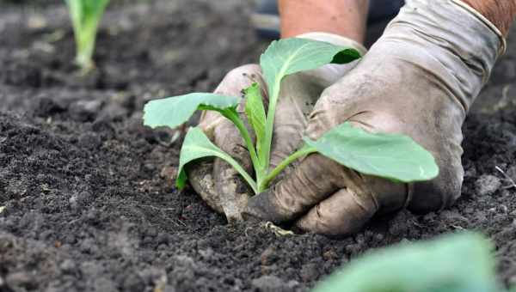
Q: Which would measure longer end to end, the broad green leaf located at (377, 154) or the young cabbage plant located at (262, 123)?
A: young cabbage plant
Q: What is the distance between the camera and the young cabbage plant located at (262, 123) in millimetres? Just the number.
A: 739
